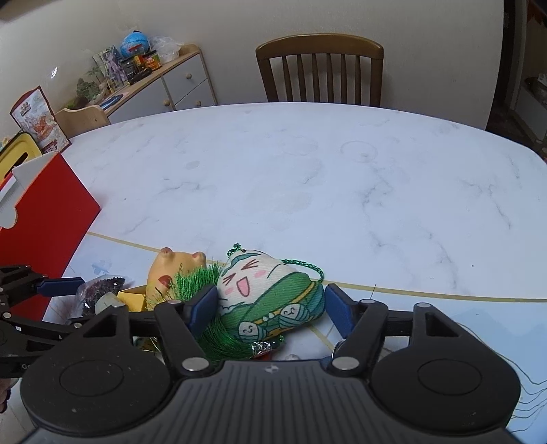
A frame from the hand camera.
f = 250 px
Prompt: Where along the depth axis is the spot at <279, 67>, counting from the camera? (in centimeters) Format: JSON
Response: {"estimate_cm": 81.9}

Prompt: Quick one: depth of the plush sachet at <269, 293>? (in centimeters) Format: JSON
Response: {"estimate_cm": 14.7}

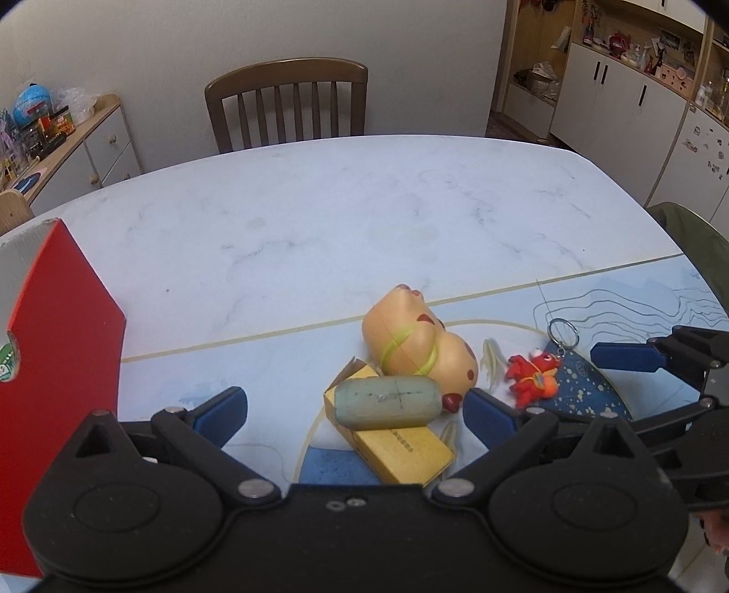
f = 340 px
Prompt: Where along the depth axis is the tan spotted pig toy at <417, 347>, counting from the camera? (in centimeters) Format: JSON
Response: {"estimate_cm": 17.4}

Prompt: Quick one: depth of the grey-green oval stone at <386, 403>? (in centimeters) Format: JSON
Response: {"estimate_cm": 15.1}

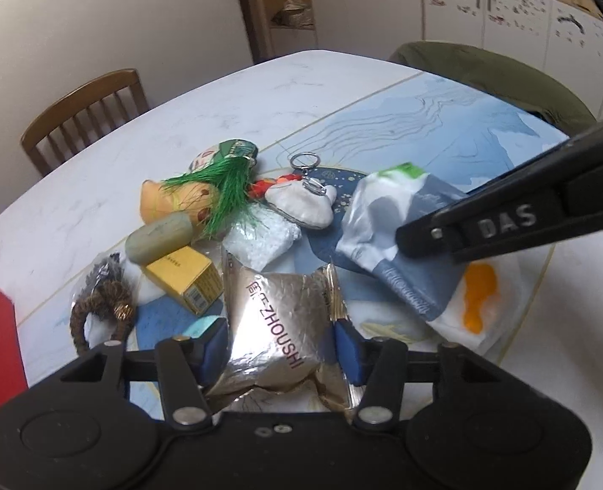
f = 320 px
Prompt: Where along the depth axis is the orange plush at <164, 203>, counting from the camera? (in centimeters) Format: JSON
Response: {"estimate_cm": 21.9}

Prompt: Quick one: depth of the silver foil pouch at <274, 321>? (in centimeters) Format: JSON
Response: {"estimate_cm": 13.6}

